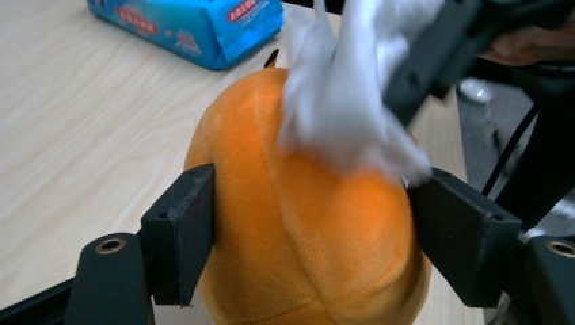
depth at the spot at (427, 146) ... 26.0 centimetres
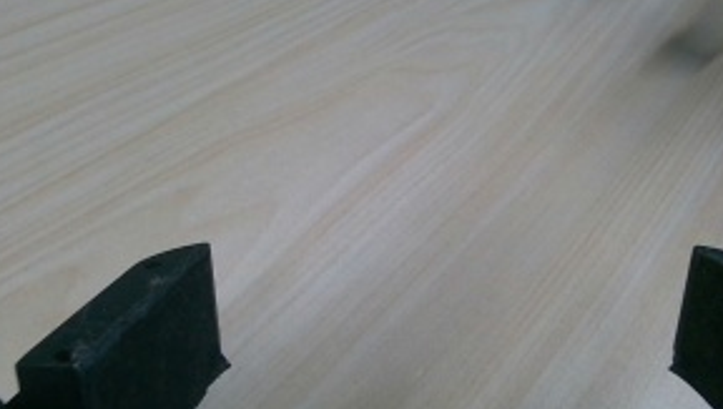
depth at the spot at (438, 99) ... 20.1 centimetres
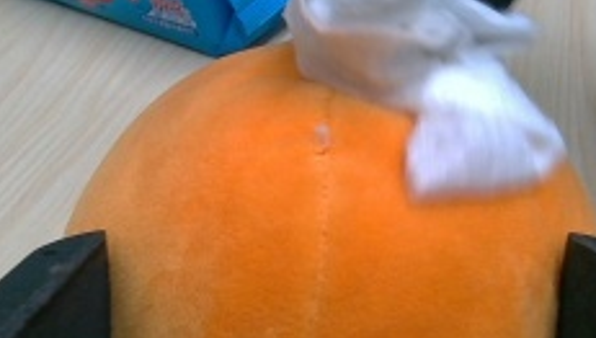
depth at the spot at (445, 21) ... 9.2 centimetres
